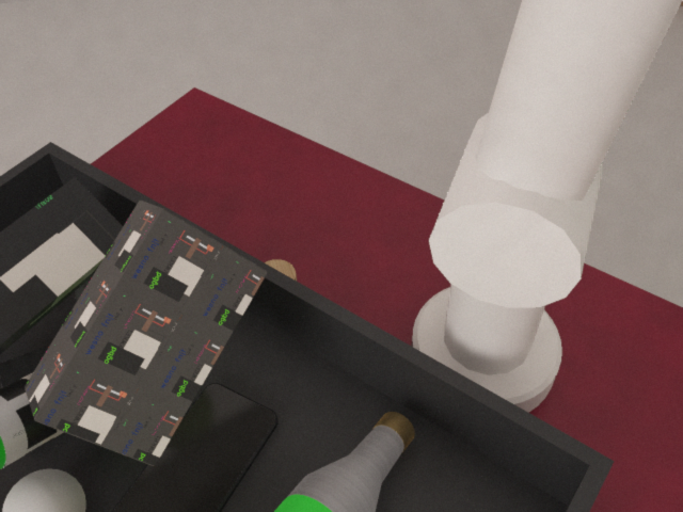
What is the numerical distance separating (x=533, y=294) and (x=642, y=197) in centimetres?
160.9

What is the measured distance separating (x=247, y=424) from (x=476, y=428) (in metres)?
0.186

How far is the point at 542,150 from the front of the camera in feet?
1.281

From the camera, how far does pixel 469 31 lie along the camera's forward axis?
96.20 inches

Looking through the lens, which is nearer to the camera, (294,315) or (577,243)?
(577,243)

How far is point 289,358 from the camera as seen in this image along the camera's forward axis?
626 mm

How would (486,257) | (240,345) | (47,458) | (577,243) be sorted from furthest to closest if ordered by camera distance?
(240,345) → (47,458) → (486,257) → (577,243)

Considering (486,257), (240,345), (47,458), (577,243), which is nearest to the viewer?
(577,243)

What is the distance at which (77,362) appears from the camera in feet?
1.443

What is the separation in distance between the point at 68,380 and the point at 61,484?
0.113 m

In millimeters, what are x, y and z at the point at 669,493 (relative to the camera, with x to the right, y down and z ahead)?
(255, 184, 543)

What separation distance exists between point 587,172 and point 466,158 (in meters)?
0.087

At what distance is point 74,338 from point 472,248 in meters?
0.264

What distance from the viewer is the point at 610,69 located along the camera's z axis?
345mm

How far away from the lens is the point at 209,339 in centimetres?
48.1

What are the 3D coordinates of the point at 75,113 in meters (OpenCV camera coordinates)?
(-0.836, -0.447, 2.194)

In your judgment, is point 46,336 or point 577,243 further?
point 46,336

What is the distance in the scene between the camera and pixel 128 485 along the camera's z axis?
0.553m

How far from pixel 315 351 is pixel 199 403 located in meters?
0.112

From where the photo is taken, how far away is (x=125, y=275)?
44.6 cm

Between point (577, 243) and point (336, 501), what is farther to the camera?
point (336, 501)

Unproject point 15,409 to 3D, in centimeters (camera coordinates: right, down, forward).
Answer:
(-22.7, 10.7, 48.7)

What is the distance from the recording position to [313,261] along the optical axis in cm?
70.3
